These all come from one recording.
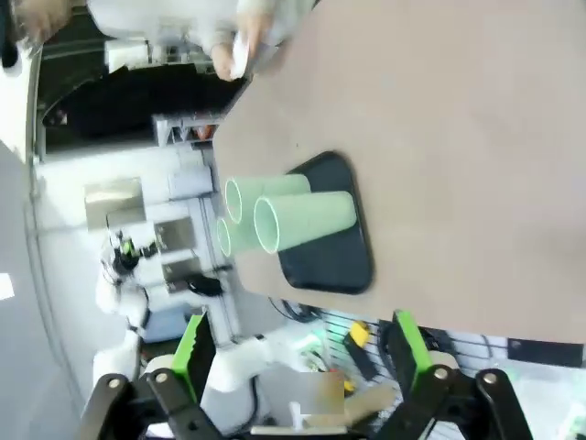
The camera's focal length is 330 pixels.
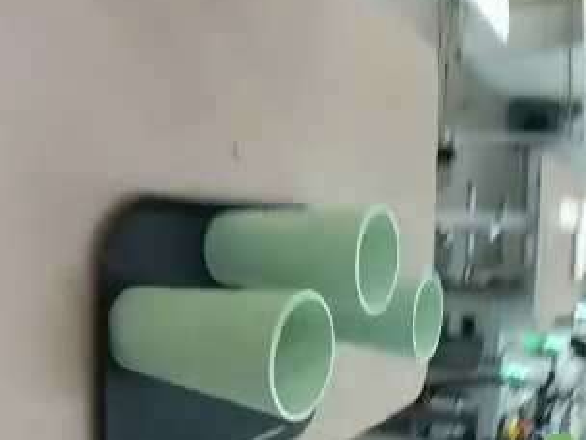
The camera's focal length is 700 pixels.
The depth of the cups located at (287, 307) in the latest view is 0.45 m.
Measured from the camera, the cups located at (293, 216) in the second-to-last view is 0.49 m away.
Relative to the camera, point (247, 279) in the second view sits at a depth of 0.61 m.
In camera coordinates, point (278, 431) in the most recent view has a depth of 0.75 m.
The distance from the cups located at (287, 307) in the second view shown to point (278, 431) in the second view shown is 0.34 m.
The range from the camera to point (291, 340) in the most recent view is 0.52 m.
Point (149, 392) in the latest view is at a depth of 0.57 m.
